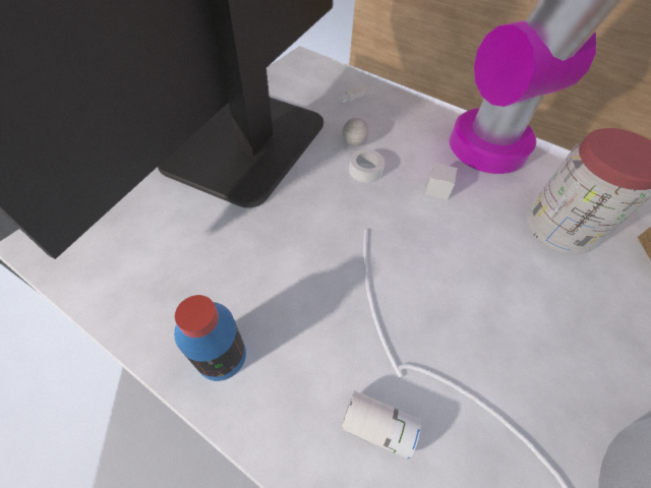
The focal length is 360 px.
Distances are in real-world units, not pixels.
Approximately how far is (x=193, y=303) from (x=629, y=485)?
0.361 meters

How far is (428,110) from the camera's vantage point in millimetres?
608

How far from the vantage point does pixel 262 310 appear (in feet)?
1.270

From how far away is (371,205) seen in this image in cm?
47.9

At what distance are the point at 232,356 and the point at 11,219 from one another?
19.9 centimetres

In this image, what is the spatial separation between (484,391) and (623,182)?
0.243 meters

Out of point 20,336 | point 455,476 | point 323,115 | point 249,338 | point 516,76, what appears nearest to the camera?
point 455,476

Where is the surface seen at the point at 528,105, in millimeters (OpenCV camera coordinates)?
(256, -175, 457)

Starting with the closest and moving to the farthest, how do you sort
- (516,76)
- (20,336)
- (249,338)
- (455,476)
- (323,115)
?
(455,476) < (249,338) < (516,76) < (323,115) < (20,336)

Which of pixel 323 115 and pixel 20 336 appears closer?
pixel 323 115

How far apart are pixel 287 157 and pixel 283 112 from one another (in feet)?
0.345

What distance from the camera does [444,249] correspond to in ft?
1.452

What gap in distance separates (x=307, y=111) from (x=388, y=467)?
49.1cm

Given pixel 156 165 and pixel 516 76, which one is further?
pixel 516 76

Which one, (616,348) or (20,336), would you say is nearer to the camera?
(616,348)

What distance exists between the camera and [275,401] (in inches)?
13.20

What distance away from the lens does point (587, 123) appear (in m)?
0.725

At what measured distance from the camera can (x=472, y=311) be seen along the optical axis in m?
0.396

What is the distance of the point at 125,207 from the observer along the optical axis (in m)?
0.462

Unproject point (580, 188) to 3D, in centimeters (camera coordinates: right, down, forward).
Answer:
(26.7, -5.8, 37.8)

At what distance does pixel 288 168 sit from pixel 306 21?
247 mm

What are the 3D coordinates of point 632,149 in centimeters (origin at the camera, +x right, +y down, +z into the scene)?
(31.2, -9.6, 36.7)

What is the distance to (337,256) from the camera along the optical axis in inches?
16.95
